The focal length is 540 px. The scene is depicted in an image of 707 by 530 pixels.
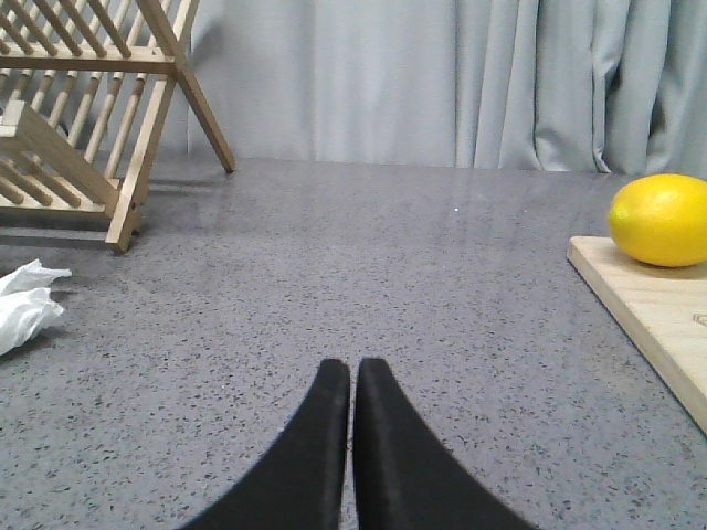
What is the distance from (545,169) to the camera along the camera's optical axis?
2.444ft

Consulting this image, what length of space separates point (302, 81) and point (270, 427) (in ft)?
1.871

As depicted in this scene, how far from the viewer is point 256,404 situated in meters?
0.257

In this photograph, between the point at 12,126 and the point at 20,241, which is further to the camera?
the point at 20,241

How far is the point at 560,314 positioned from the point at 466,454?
0.512ft

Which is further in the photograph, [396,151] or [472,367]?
[396,151]

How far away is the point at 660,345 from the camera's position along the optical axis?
28.7 cm

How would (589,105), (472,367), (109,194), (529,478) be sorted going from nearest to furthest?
(529,478) < (472,367) < (109,194) < (589,105)

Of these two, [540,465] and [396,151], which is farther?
[396,151]

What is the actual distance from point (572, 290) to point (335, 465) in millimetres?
343

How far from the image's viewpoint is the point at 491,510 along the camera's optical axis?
0.203 feet

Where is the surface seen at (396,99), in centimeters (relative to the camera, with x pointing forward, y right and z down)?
(72.7, 5.6, -19.1)

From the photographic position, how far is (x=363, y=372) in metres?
0.102

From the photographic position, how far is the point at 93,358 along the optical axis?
0.288 m

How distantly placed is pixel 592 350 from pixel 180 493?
22.7 cm

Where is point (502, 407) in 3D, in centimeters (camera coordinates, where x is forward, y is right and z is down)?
(25.8, 7.0, 7.8)

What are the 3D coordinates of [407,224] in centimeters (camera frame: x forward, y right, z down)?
(51.6, 5.0, -1.7)

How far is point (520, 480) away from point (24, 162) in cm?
33.2

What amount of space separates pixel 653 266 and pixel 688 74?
423 mm

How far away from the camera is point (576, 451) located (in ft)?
0.764

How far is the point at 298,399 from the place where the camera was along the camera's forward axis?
0.261 metres

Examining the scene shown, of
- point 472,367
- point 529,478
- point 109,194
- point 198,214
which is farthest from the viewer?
point 198,214

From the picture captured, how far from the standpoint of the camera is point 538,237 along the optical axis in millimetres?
491
